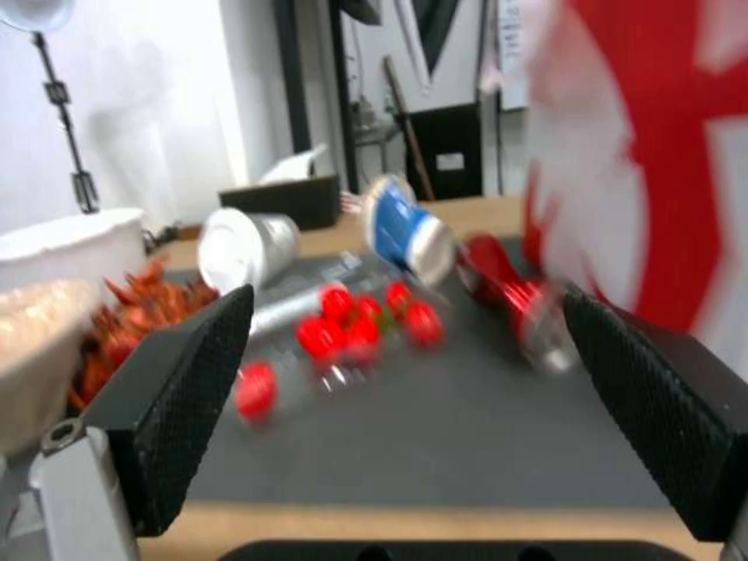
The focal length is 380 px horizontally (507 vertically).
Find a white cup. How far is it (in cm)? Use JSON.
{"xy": [242, 248], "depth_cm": 44.5}
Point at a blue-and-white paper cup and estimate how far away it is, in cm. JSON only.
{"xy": [403, 232], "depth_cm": 44.0}
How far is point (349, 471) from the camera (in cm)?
22.9
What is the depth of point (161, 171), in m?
0.878
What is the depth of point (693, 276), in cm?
19.7
